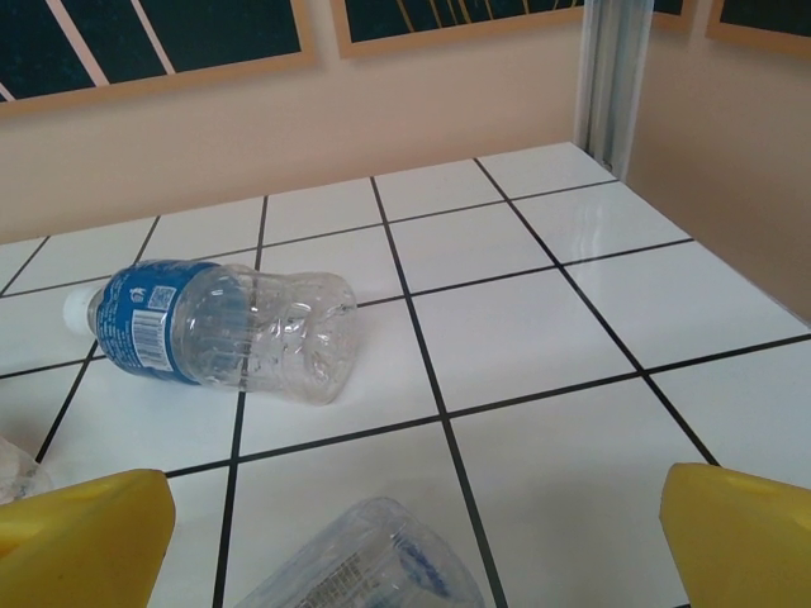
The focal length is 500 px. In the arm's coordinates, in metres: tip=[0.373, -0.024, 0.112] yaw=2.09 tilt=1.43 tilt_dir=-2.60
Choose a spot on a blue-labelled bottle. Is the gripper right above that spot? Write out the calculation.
Blue-labelled bottle: pixel (222, 332)
Where the gripper would land: below the image
Error right in the image ≈ -0.099 m
Error up in the image ≈ 0.135 m
Image right, in the arm's axes = (cos(yaw), sin(yaw)) = (cos(2.09), sin(2.09)) = (-0.496, 0.868)
Image up, in the arm's axes = (-sin(yaw), cos(yaw)) = (-0.868, -0.496)
Move = error right × image right + error up × image up = -0.099 × (-0.496, 0.868) + 0.135 × (-0.868, -0.496) = (-0.068, -0.153) m
New position = tip + move = (0.373, -0.024) + (-0.068, -0.153) = (0.305, -0.177) m
Length of the move = √((-0.068)² + (-0.153)²) = 0.167 m
Lined up (within 0.02 m)? 0.167 ≥ 0.02, so no
